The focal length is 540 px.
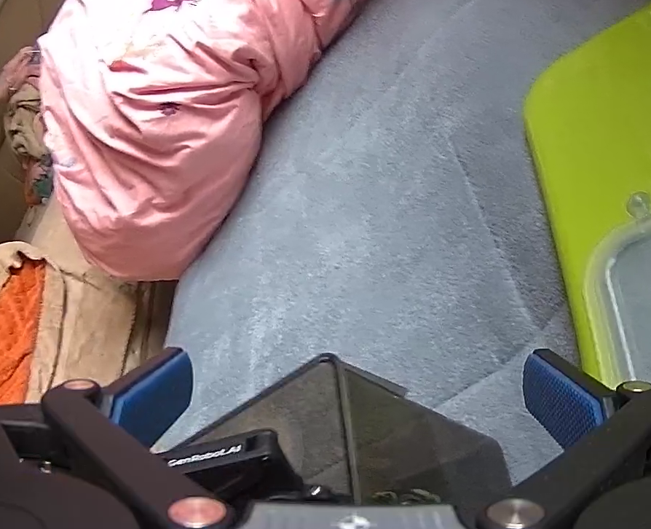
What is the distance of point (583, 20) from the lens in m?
0.38

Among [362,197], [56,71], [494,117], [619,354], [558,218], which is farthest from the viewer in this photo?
[56,71]

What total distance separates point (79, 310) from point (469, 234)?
87.9 cm

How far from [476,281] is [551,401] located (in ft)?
0.86

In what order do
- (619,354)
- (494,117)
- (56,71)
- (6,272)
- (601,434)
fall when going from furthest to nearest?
(6,272), (56,71), (494,117), (619,354), (601,434)

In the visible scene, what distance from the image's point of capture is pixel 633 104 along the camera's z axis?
290 millimetres

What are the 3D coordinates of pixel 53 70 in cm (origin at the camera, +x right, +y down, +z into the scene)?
(-41.9, -28.8, 71.1)

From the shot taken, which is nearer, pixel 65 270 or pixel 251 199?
pixel 251 199

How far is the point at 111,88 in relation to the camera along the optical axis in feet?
1.98

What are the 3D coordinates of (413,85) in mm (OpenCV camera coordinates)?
(90, -186, 537)

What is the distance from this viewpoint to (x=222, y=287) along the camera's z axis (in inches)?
26.73

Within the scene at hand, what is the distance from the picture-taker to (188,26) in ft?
1.94

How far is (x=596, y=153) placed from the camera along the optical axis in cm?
30.0

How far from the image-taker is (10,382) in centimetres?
83.1

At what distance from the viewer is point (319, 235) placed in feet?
1.83

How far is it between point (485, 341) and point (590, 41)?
231mm

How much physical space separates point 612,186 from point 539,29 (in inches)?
8.13

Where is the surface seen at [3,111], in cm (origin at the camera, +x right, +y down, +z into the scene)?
(-123.2, -55.6, 172.8)

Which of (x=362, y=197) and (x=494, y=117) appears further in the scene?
(x=362, y=197)

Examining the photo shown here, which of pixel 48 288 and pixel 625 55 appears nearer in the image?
pixel 625 55

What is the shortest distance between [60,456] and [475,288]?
12.74 inches

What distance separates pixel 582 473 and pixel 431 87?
49.4 centimetres

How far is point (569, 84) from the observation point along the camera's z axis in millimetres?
339
